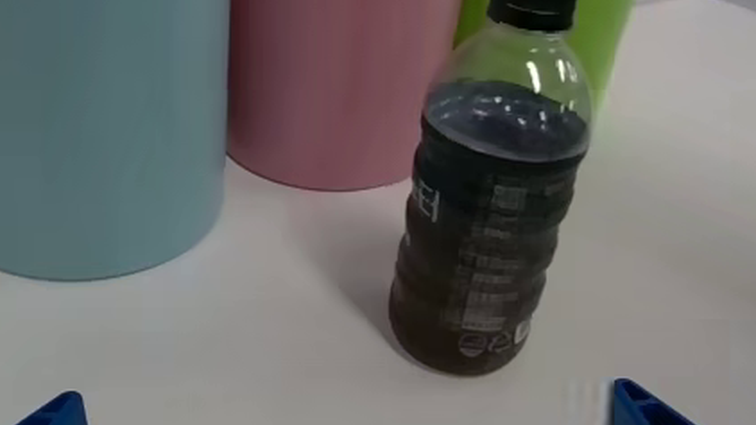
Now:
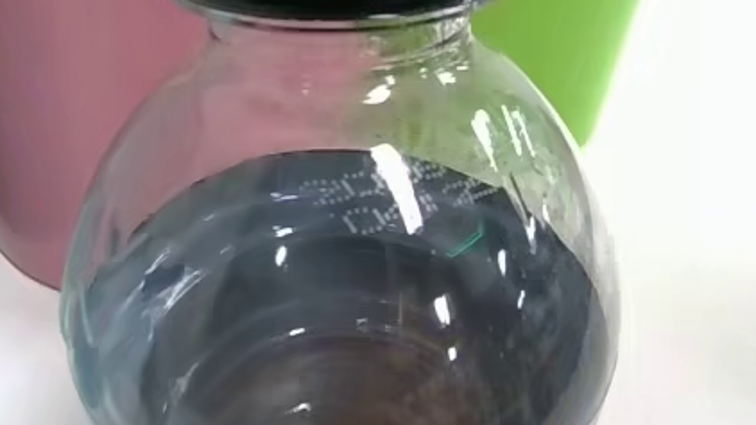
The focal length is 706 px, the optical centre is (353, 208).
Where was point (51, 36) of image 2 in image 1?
[306, 34]
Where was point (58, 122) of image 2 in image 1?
[297, 79]
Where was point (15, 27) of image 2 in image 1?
[289, 29]
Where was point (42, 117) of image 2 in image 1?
[289, 76]
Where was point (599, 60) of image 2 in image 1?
[591, 75]
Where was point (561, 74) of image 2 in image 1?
hidden
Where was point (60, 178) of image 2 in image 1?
[290, 110]
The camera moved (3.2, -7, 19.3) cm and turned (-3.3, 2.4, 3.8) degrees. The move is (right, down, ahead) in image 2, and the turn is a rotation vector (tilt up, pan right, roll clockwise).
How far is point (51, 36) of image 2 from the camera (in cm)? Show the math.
Match in image 1: (306, 34)
Lens distortion: small
Corrected for the turn = (306, 34) rotated by (3.3, -2.4, -3.8) degrees = (262, -6)
Shift in x = 262 - 51 = 211 px
Pixels from centre = 262 - 353 = -91 px
Depth = (focal length * move right - pixels from centre * move ahead) / shift = (706 * 3.2 - (-91) * 19.3) / 211 = (2259.2 - (-1756.3)) / 211 = 4015.5 / 211 = 19.0 cm
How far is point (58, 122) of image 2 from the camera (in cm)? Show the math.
Match in image 1: (297, 79)
Lens distortion: small
Corrected for the turn = (297, 79) rotated by (3.3, -2.4, -3.8) degrees = (256, 41)
Shift in x = 256 - 58 = 198 px
Pixels from centre = 256 - 353 = -97 px
Depth = (focal length * move right - pixels from centre * move ahead) / shift = (706 * 3.2 - (-97) * 19.3) / 198 = (2259.2 - (-1872.1)) / 198 = 4131.3 / 198 = 20.9 cm
